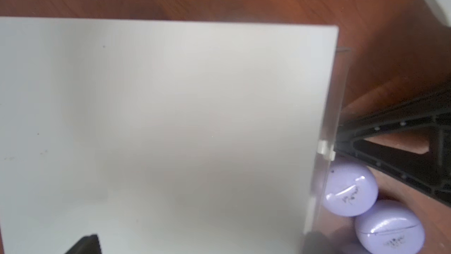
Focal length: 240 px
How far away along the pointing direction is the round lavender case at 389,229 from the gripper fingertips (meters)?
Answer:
Approximately 0.073 m.
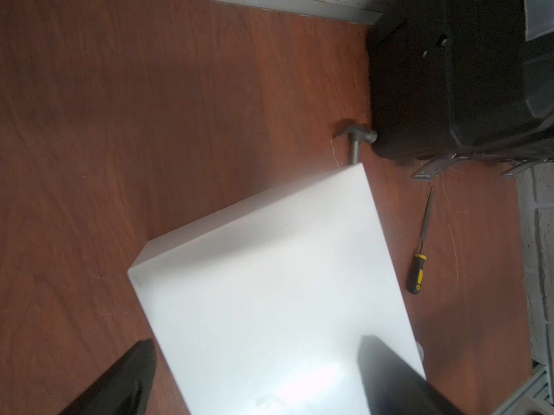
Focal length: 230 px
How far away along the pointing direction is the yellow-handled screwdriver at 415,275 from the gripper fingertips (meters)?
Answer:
Approximately 0.231 m.
